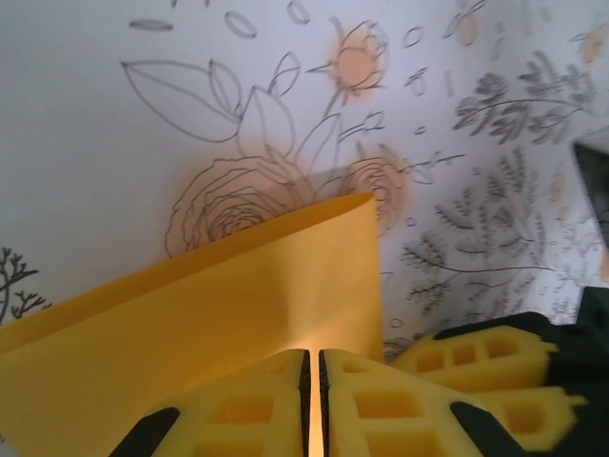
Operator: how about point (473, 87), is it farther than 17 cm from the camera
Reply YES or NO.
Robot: NO
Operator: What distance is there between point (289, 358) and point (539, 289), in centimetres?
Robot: 16.5 cm
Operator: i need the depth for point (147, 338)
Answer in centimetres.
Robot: 7.9 cm
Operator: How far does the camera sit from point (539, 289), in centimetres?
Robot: 19.1 cm
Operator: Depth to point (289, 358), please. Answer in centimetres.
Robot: 8.3 cm
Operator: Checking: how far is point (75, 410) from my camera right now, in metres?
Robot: 0.073 m
